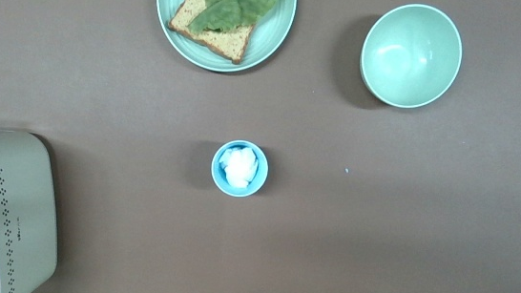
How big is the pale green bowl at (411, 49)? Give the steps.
Actual size ≈ 13.6 cm
Opposite edges: (411, 5), (411, 107)
Apparent size = 107 - 5 = 102 px
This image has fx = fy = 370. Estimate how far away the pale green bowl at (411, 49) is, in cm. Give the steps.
Distance = focal length * actual size / apparent size = 370 * 13.6 / 102 = 49.3 cm
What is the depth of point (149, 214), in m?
0.608
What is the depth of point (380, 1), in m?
0.540
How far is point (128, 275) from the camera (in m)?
0.628
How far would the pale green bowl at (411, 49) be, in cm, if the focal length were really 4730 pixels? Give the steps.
Distance = focal length * actual size / apparent size = 4730 * 13.6 / 102 = 630.7 cm
